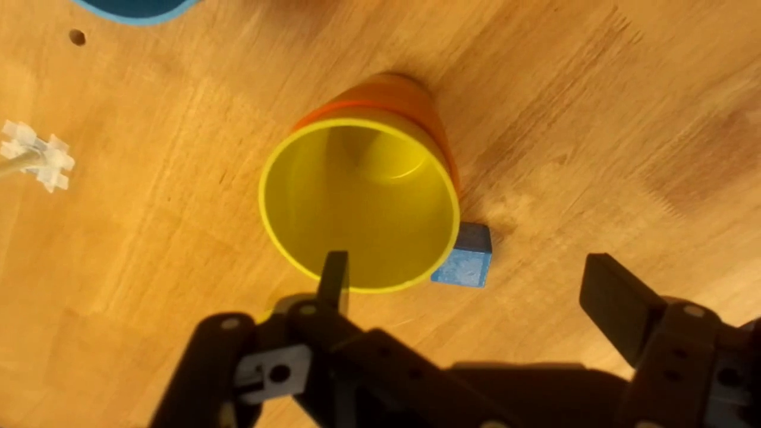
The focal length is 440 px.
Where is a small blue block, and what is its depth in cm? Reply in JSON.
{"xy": [464, 271], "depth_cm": 26.7}
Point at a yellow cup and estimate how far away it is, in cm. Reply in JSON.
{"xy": [358, 195], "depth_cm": 24.1}
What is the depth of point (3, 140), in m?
0.30
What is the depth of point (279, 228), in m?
0.18
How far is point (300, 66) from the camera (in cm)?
24.4
